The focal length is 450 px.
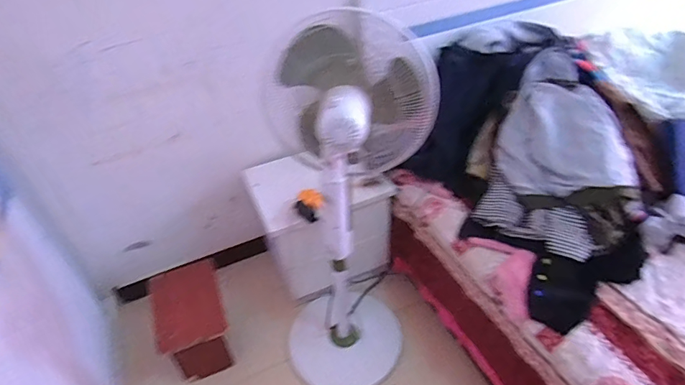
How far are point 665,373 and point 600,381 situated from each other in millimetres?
158

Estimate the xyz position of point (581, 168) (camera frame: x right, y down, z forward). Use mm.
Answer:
(692, -69, 1300)

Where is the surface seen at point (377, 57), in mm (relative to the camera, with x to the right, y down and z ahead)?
(82, -320, 1082)

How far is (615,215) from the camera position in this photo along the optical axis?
1229 millimetres

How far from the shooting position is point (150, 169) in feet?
5.796

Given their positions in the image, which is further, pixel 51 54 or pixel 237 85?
pixel 237 85

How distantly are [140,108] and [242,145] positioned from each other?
0.408 meters

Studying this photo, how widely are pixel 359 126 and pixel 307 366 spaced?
0.994m

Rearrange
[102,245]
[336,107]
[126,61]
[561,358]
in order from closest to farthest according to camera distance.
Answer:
[336,107] < [561,358] < [126,61] < [102,245]

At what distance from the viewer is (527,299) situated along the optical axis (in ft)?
3.912

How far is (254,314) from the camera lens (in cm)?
173.2

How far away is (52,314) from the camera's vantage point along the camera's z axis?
1.222 metres

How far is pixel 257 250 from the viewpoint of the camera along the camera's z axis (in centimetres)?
198.2

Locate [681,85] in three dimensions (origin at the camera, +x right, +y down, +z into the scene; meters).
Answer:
(1.366, -0.429, 1.819)

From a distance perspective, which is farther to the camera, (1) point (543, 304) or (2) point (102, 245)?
(2) point (102, 245)

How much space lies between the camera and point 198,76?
1652 mm

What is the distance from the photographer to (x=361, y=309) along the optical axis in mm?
1755

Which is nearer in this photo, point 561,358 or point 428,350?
point 561,358

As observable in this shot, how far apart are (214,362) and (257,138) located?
879mm

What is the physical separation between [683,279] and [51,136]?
76.57 inches

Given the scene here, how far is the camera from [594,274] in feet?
4.055

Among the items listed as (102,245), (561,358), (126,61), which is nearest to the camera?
(561,358)

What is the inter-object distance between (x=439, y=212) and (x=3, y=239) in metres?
1.220
